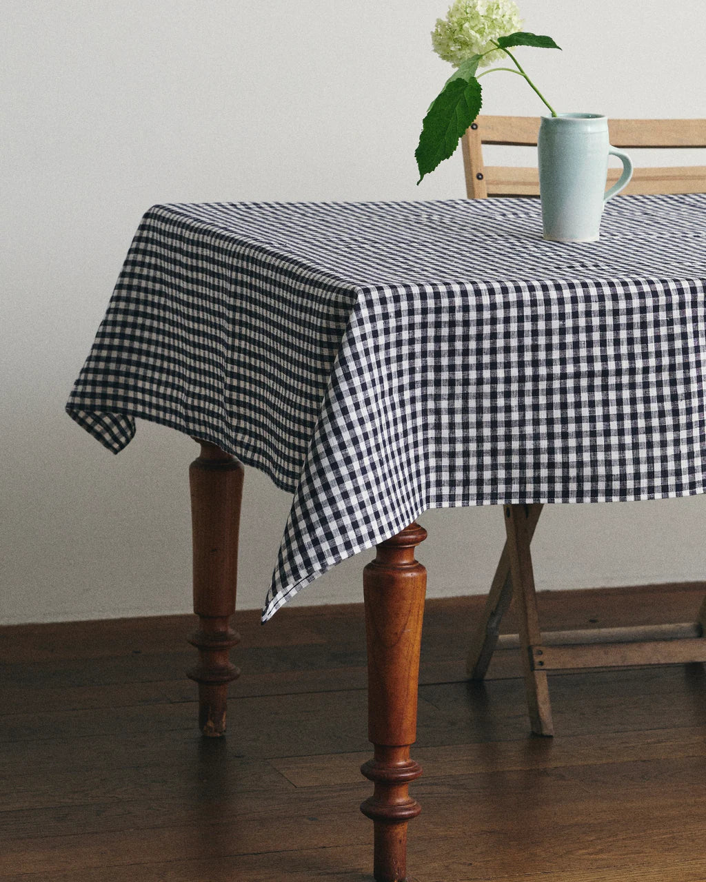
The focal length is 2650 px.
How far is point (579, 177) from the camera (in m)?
3.441
